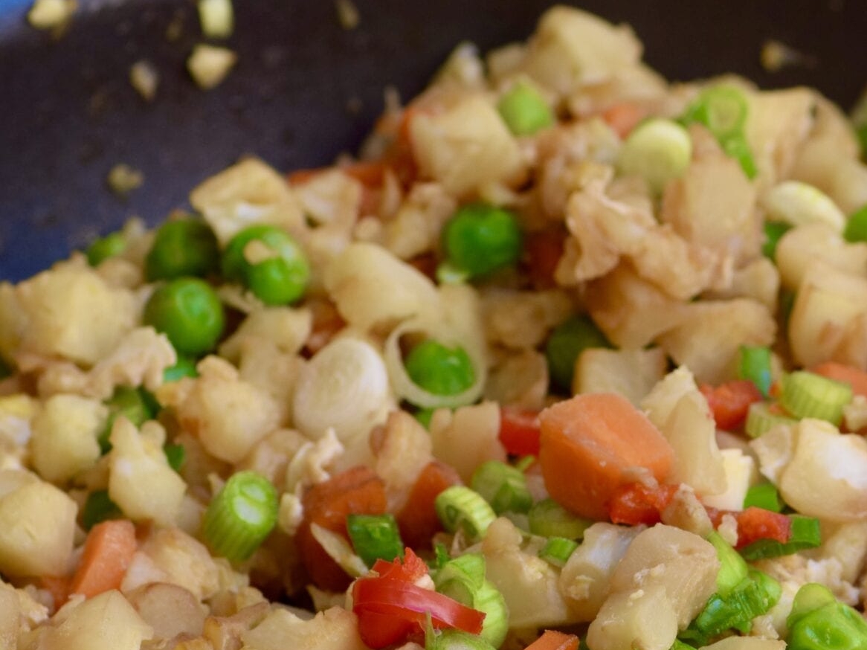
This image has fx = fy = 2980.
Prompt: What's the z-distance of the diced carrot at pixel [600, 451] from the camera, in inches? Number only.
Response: 12.4

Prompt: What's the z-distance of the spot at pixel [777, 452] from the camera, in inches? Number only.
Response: 12.9

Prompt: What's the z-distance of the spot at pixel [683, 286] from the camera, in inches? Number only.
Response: 13.3

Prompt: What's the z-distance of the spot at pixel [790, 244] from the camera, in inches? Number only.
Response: 13.8

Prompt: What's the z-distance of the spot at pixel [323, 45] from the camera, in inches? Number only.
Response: 14.5

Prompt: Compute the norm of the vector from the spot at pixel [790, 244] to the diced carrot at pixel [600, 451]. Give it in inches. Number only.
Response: 2.0

